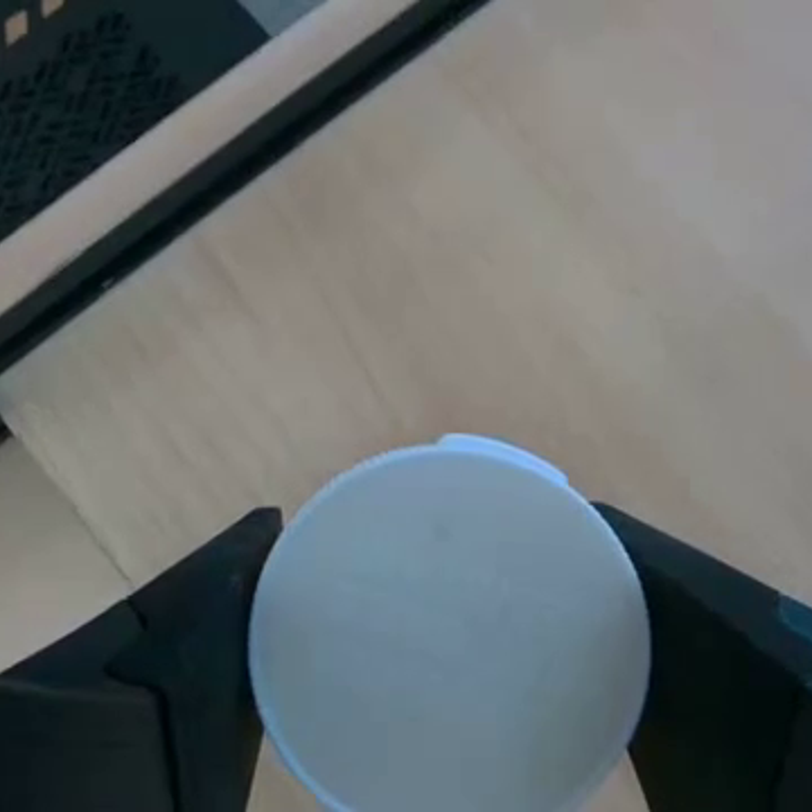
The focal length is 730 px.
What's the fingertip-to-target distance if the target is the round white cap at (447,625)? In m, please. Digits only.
0.029
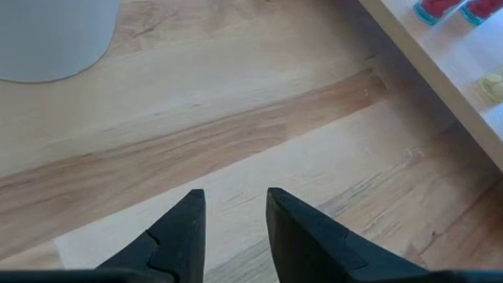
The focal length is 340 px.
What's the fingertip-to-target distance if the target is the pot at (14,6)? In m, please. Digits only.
0.109
